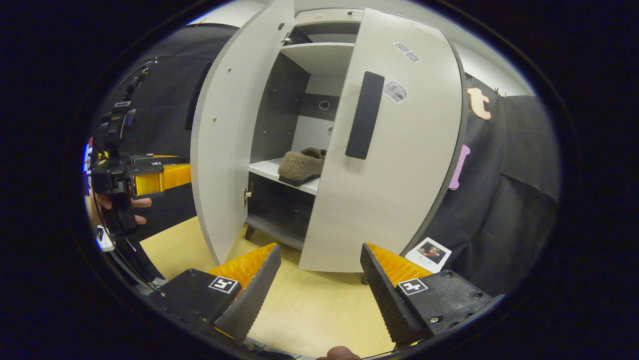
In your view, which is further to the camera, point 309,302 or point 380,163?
point 309,302

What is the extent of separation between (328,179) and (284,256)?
1.318 ft

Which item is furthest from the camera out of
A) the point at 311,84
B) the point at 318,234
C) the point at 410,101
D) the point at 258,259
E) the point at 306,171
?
the point at 311,84

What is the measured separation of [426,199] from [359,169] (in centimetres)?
15.1

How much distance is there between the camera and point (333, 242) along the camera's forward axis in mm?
311

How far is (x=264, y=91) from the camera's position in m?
0.367

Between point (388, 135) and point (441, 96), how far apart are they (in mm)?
153

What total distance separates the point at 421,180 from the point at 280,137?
506mm

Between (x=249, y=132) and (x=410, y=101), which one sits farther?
(x=249, y=132)

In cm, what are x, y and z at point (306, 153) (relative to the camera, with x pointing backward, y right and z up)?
(-44.4, -4.3, 9.9)

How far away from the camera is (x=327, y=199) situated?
10.82 inches

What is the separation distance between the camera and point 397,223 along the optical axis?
281 mm

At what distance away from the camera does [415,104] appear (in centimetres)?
20.0

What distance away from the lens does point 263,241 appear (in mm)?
539

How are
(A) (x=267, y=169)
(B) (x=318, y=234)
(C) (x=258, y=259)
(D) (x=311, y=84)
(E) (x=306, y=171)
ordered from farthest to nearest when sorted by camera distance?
1. (D) (x=311, y=84)
2. (A) (x=267, y=169)
3. (E) (x=306, y=171)
4. (B) (x=318, y=234)
5. (C) (x=258, y=259)

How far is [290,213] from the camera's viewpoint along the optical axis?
572 mm

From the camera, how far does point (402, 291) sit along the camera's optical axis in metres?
0.060

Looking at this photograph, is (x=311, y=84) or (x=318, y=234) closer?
(x=318, y=234)

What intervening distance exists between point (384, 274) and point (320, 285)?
1.401 ft

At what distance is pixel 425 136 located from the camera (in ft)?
0.713

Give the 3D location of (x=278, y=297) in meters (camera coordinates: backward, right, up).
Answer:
(-0.326, -0.119, -0.359)

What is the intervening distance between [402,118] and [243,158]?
14.83 inches

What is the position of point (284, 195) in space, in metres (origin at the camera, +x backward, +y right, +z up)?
(-0.685, -0.162, -0.055)
